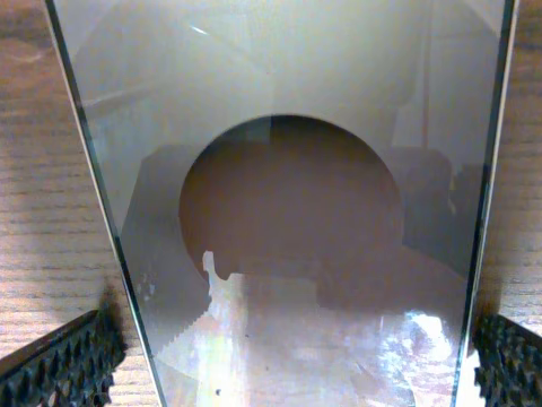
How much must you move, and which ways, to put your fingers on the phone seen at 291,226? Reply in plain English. The move that takes the tool tip to the phone seen at 291,226, in its own frame, is 0.1 inches to the left, 1.2 inches up and 0.0 inches forward.
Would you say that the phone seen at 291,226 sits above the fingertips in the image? Yes.
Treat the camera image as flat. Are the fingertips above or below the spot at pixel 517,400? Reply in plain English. In the camera image, the fingertips are above the spot at pixel 517,400.
